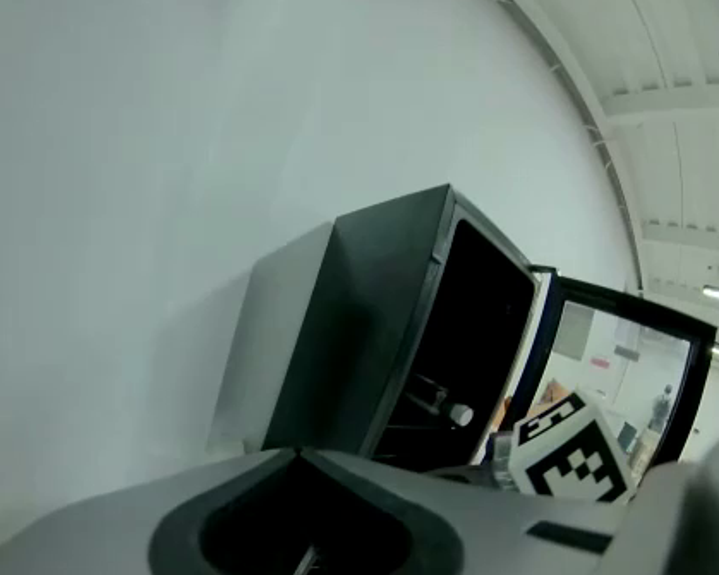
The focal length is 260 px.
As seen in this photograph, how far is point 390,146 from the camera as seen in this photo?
0.731 meters

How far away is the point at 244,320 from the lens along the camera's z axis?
22.32 inches

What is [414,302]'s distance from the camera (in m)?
0.364

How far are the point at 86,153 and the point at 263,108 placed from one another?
1.212 ft

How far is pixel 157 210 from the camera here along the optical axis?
385 millimetres

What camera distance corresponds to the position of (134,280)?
1.214ft

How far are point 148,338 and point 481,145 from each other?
1218 mm

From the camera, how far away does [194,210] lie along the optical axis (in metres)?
0.427

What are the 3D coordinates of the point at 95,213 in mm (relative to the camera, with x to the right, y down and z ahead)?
(-466, -158, 317)

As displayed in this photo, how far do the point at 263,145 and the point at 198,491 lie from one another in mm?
594

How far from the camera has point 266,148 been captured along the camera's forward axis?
1.641ft

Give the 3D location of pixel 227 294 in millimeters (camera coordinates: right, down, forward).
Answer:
(-265, 9, 480)

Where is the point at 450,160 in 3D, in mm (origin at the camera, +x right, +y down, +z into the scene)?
(315, -425, 860)

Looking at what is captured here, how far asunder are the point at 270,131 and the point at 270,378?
591mm

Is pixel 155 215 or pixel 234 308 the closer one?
pixel 155 215

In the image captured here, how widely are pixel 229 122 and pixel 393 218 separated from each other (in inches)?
15.02

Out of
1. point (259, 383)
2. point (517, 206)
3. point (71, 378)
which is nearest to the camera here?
point (71, 378)

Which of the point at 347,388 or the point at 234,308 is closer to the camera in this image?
the point at 347,388

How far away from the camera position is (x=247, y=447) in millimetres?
596

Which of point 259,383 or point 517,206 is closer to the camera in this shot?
point 259,383

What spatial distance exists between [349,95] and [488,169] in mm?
607

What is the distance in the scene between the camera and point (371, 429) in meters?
0.346

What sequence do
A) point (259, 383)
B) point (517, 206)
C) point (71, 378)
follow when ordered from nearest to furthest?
point (71, 378) < point (259, 383) < point (517, 206)
